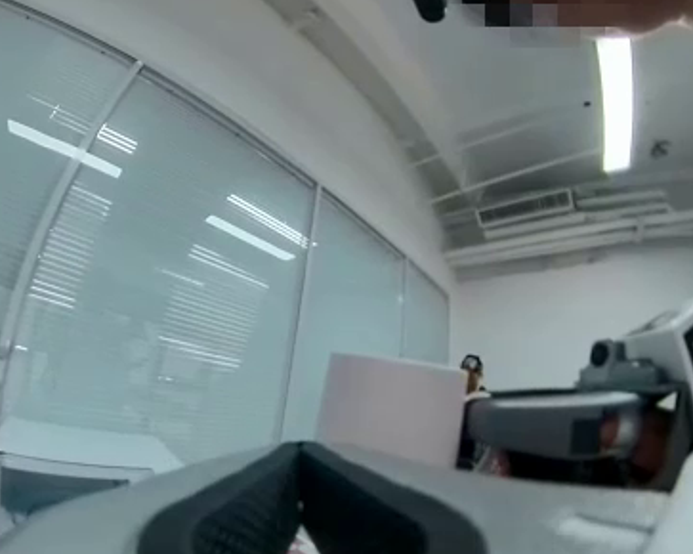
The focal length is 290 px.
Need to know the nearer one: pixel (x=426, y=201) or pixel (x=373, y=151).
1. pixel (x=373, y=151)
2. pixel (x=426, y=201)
1. pixel (x=373, y=151)
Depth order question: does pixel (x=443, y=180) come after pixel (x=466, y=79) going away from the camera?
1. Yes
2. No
1. Yes
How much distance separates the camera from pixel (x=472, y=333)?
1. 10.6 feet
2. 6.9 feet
1. 10.6 feet
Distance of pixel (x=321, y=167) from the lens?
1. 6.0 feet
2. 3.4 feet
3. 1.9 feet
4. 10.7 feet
1. 6.0 feet
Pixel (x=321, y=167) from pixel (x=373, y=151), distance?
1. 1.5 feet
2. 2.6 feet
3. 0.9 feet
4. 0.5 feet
2. 2.6 feet
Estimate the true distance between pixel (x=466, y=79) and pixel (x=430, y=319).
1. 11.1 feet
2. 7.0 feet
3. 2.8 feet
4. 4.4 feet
2. 7.0 feet
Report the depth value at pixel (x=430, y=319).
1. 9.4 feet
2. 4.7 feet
1. 9.4 feet
